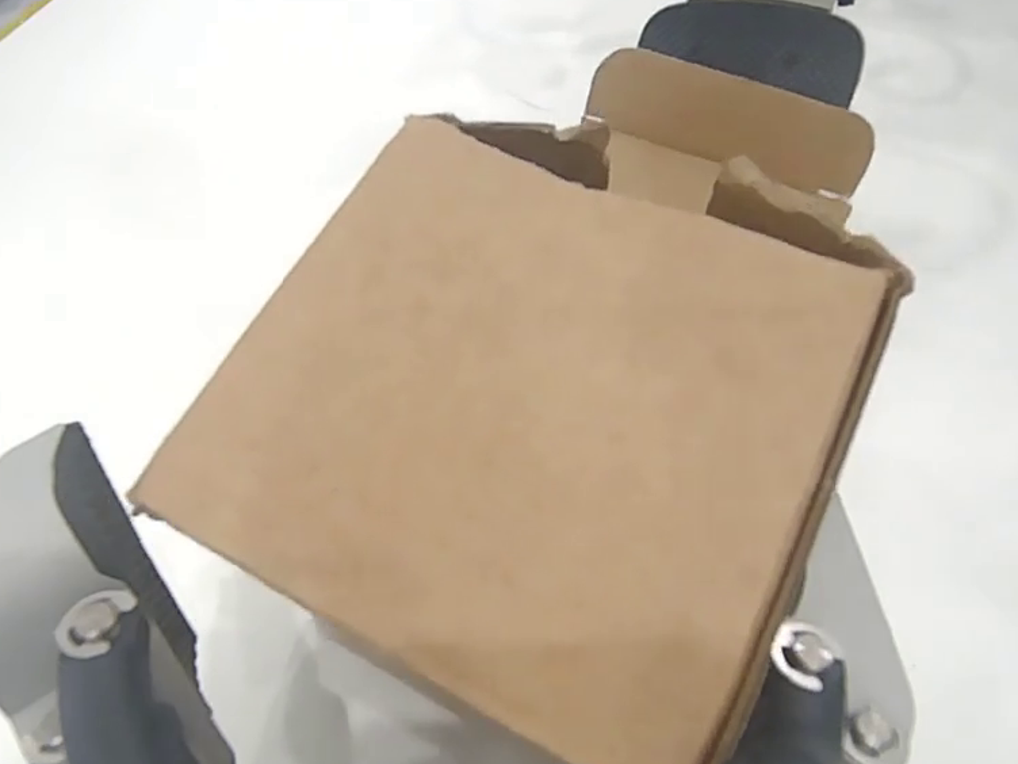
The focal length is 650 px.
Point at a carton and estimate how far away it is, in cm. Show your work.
Position in the image: (524, 453)
Edge pixels: (287, 275), (804, 555)
Span in the image = √((804 − 287)² + (555 − 275)²) = 588 px
True span ≈ 8.7 cm
Depth = focal length × true span / span in the image = 650 × 8.7 / 588 = 9.6 cm
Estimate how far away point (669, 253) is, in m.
0.099
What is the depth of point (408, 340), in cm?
9.9
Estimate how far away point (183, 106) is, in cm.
28.5
